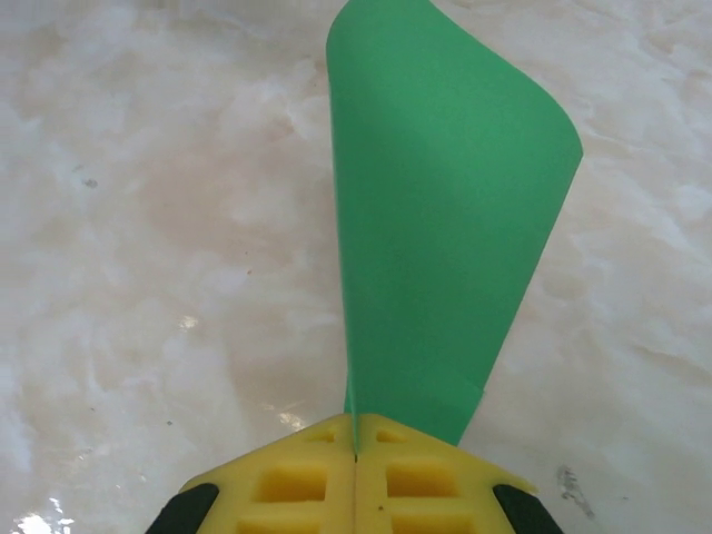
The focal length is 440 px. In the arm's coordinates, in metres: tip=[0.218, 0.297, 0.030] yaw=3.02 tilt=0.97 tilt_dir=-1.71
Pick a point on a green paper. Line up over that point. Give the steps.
Green paper: pixel (458, 155)
Going straight down, the gripper lands at: (357, 450)
Error right in the picture ≈ 0.037 m
Error up in the picture ≈ 0.099 m
Picture right, in the arm's axes = (cos(yaw), sin(yaw)) = (cos(3.02), sin(3.02)) = (-0.993, 0.121)
Picture up, in the arm's axes = (-sin(yaw), cos(yaw)) = (-0.121, -0.993)
Move = error right * picture right + error up * picture up = 0.037 * (-0.993, 0.121) + 0.099 * (-0.121, -0.993) = (-0.049, -0.094) m
New position = tip + move = (0.218, 0.297) + (-0.049, -0.094) = (0.169, 0.203) m
Length of the move = sqrt((-0.049)^2 + (-0.094)^2) = 0.106 m
Lined up before the move (within 0.02 m)? 0.106 >= 0.02, so no
